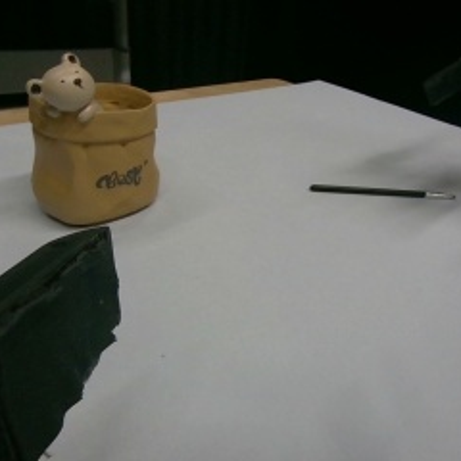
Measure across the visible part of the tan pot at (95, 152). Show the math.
Physical size ≈ 7.3 cm
Edges: (33, 142), (153, 134)
Size in pixels = √((153 - 33)² + (142 - 134)²) = 120 px
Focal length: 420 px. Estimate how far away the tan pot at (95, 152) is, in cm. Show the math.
Depth = focal length · physical size / size in pixels = 420 · 7.3 / 120 = 25.6 cm
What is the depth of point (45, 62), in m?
1.511
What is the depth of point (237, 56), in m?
2.142
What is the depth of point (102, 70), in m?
1.705
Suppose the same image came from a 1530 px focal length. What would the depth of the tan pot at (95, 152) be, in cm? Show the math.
Depth = focal length · physical size / size in pixels = 1530 · 7.3 / 120 = 93.1 cm
